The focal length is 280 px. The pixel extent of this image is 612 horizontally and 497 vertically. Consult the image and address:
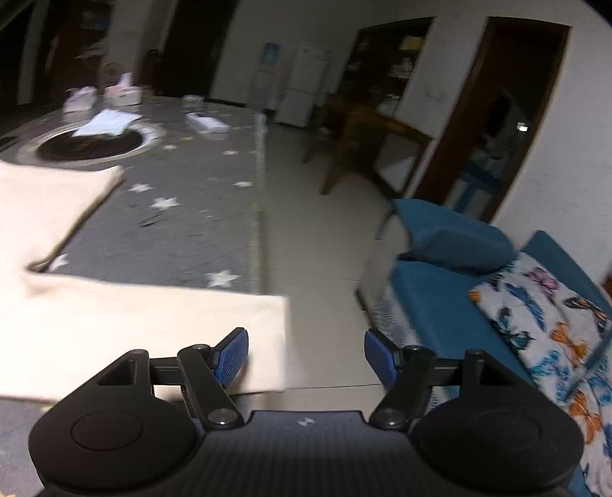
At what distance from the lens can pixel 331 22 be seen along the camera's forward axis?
335.6 cm

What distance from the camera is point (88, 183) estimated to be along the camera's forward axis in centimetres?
25.4

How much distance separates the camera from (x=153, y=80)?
125.69 inches

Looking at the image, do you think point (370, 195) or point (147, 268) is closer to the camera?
point (147, 268)

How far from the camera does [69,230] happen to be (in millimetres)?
194

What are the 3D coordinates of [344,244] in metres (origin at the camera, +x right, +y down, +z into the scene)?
(0.235, -0.123, 1.722)

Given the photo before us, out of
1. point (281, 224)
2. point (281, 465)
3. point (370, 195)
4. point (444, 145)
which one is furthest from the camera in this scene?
point (370, 195)

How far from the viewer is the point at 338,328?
1163mm

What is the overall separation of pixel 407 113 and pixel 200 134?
247.3cm

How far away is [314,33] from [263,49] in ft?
2.84

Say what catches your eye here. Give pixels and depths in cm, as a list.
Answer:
- blue sofa (439, 306): 84.7 cm

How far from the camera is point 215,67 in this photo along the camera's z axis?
11.793ft

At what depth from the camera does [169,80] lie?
348.1cm

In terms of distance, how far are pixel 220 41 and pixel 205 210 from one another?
4790 millimetres

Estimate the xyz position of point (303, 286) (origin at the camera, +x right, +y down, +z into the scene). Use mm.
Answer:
(-9, 100, 1302)

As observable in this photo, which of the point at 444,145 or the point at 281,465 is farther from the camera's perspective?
the point at 444,145

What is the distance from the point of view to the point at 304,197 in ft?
6.86

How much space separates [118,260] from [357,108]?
6.635 ft
